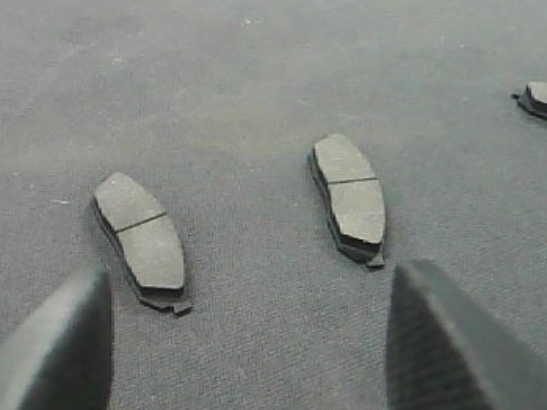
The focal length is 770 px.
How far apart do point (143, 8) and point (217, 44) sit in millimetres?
87

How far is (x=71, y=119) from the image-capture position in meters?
0.534

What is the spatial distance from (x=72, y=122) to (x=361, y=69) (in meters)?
0.223

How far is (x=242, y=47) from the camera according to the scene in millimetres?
610

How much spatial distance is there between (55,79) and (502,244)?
13.24 inches

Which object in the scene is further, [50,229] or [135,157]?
[135,157]

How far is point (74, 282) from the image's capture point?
116mm

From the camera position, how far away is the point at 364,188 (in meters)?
0.479

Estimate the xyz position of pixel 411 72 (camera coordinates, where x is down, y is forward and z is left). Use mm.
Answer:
(-103, 596, -107)

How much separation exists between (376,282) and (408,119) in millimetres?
156

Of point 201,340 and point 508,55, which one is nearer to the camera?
point 201,340

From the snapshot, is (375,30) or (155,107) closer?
(155,107)

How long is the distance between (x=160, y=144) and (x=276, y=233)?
4.38 inches

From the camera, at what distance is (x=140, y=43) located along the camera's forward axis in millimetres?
610

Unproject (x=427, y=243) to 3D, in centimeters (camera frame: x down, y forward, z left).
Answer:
(2.2, 46.5, -9.1)

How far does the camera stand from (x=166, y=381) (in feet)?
1.287

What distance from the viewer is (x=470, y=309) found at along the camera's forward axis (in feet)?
0.354

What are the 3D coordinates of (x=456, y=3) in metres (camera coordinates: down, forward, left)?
(-0.179, 0.677, -0.163)

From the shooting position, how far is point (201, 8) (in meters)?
0.655

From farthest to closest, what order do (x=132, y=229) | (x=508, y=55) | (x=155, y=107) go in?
1. (x=508, y=55)
2. (x=155, y=107)
3. (x=132, y=229)

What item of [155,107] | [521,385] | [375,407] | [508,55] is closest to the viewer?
[521,385]

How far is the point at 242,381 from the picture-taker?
0.395m

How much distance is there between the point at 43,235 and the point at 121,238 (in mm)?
52
